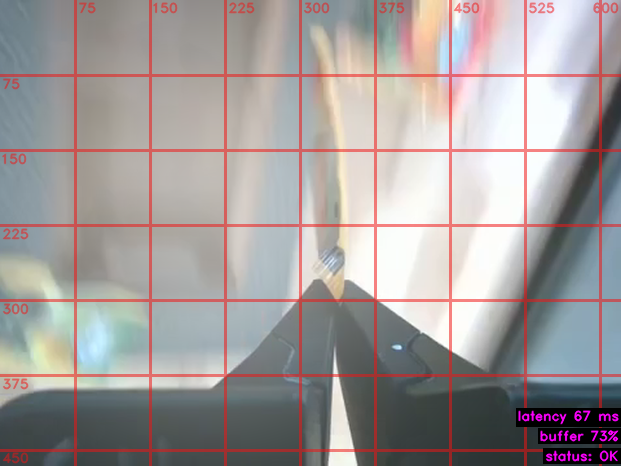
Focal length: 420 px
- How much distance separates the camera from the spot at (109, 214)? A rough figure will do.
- Approx. 21 centimetres
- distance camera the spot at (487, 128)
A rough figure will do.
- Approx. 25 centimetres
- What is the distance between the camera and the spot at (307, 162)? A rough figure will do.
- Approx. 23 centimetres
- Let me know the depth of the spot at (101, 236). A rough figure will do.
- Approx. 22 centimetres
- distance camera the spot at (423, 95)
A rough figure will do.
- Approx. 23 centimetres
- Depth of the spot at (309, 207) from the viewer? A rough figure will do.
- Approx. 24 centimetres
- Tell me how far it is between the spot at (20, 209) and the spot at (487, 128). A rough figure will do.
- Approx. 26 centimetres
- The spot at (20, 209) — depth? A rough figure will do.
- Approx. 20 centimetres
